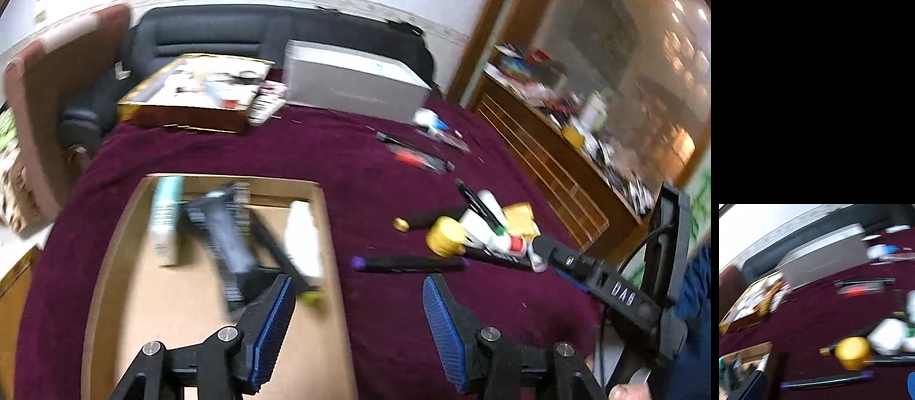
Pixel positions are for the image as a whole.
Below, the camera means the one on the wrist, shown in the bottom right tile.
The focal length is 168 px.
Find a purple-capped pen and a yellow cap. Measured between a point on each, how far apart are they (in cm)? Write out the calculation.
Purple-capped pen: pixel (829, 381), depth ≈ 22.9 cm
Yellow cap: pixel (853, 353), depth ≈ 22.1 cm
Offset in the image plane ≈ 5.4 cm
Depth offset = 22.9 - 22.1 = 0.8 cm
Distance = √(offset in the image plane² + depth offset²) = √(5.4² + 0.8²) = 5.5 cm
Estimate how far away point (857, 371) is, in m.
0.222
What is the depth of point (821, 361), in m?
0.275
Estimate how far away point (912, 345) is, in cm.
19.7
